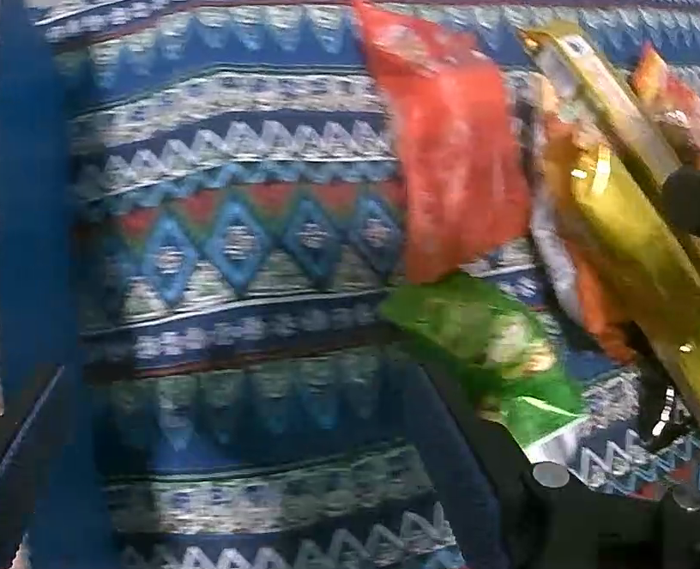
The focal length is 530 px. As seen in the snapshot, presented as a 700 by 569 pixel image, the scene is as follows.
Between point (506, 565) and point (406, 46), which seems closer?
point (506, 565)

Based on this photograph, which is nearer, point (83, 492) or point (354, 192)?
point (83, 492)

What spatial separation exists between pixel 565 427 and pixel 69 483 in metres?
0.203

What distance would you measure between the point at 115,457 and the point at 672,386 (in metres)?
0.305

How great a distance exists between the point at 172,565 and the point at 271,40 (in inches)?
11.24

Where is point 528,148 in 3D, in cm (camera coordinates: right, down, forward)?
(10.2, -7.2, 27.4)

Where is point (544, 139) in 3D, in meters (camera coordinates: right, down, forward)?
(0.106, -0.073, 0.260)

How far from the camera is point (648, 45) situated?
31.7 cm

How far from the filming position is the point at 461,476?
0.286 ft

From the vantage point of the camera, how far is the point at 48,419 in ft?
0.283

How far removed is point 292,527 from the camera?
21.3 centimetres

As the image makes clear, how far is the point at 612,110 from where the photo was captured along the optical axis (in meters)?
0.284

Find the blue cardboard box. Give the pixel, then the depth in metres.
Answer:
(19, 164), 0.167 metres

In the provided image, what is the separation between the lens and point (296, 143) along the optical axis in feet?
0.877

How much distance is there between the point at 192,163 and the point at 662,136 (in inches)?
11.15

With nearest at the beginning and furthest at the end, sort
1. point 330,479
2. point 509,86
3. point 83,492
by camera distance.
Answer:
point 83,492, point 330,479, point 509,86

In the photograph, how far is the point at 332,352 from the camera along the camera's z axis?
244 mm

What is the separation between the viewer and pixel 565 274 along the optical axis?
0.250 meters
